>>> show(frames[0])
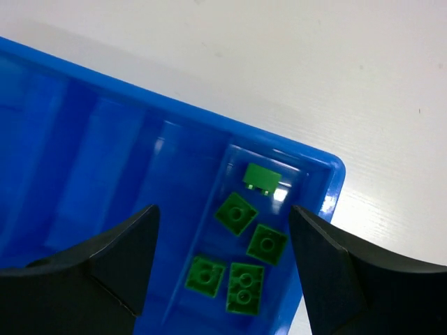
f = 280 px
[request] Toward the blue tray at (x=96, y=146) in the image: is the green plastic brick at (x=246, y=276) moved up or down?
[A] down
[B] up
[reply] [B] up
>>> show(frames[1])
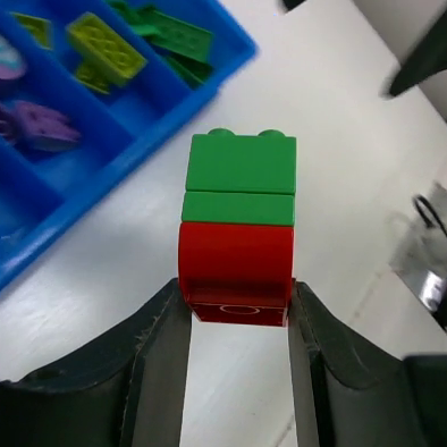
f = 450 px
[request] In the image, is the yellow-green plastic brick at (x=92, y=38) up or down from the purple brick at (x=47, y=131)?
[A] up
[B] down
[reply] [A] up
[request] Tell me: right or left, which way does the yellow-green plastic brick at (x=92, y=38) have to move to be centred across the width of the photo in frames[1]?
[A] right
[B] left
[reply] [A] right
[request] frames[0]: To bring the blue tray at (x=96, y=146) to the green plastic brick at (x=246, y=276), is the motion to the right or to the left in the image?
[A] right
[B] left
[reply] [A] right
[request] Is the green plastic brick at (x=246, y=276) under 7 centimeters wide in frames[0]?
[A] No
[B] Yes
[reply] [B] Yes
